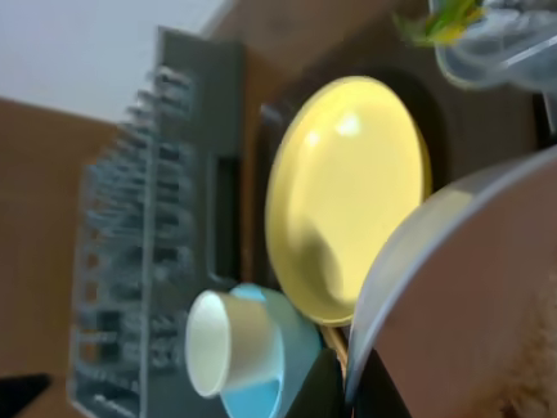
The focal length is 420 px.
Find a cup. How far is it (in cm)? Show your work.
Position in the image: (233, 359)
Endpoints: (227, 295), (236, 389)
Size in pixels = √((236 − 227)² + (389 − 295)²) = 94 px
Real size ≈ 6.7 cm
Distance = focal length × real size ÷ size in pixels = 420 × 6.7 ÷ 94 = 29.9 cm
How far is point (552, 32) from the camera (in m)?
0.109
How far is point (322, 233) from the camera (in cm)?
35.4
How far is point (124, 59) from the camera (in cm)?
73.9
